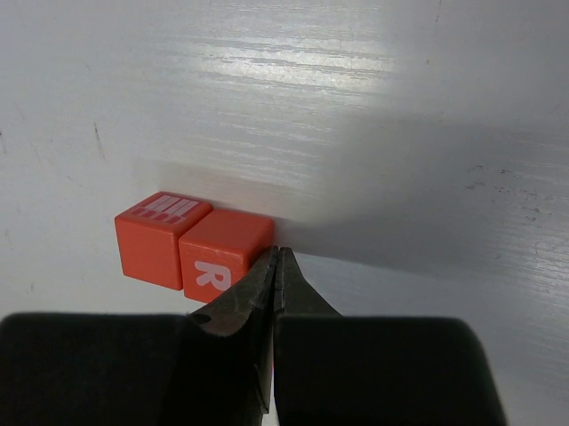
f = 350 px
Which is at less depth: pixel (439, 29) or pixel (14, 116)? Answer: pixel (439, 29)
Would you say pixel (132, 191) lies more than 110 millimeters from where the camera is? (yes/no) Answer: yes
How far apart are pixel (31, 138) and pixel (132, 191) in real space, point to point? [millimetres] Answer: 60 millimeters
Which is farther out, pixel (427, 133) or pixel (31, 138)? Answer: pixel (31, 138)
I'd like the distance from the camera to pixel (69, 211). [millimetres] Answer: 187 millimeters
